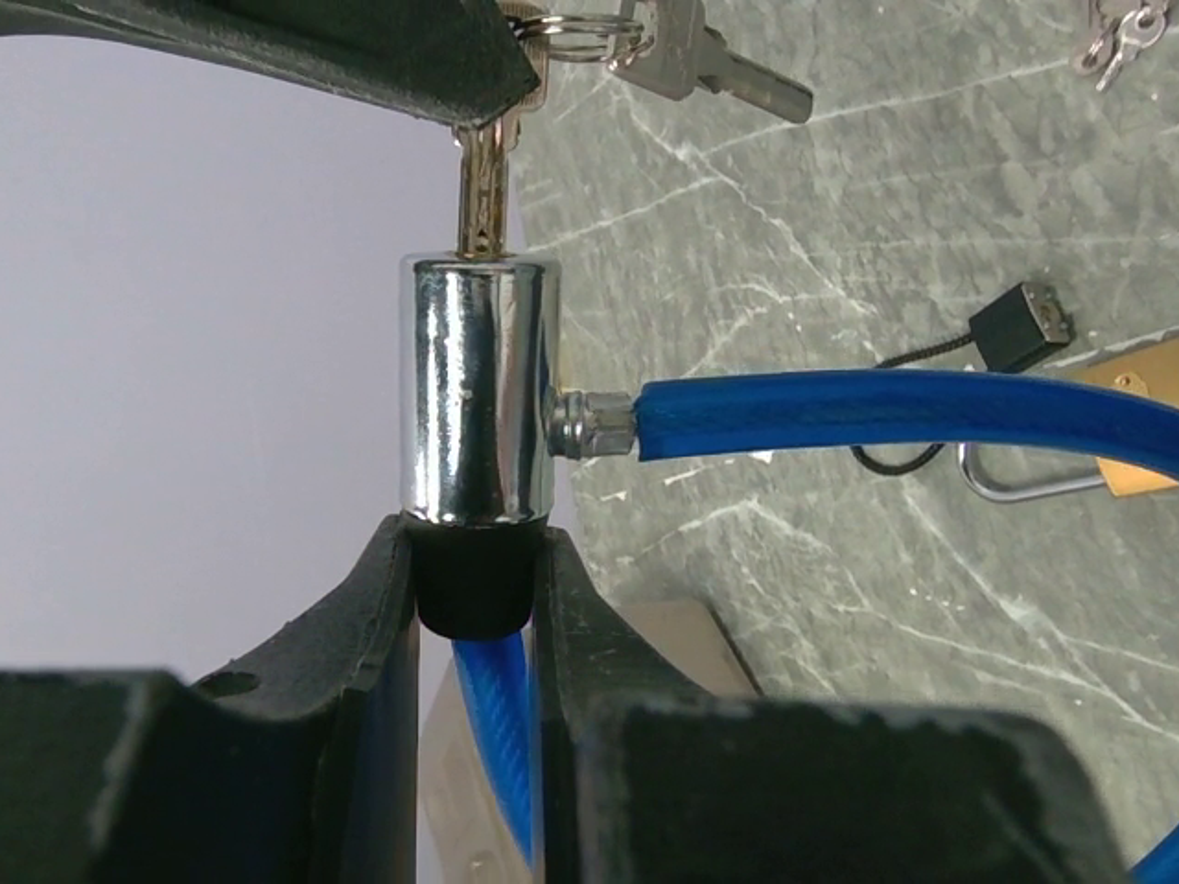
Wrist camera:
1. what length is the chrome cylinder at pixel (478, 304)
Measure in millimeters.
38 mm.
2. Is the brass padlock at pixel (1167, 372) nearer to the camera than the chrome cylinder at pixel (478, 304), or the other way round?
The chrome cylinder.
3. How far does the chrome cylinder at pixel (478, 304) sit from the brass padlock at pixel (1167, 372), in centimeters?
33.0 cm.
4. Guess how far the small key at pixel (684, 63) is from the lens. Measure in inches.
5.1 in.
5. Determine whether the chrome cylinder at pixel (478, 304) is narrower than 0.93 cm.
No.
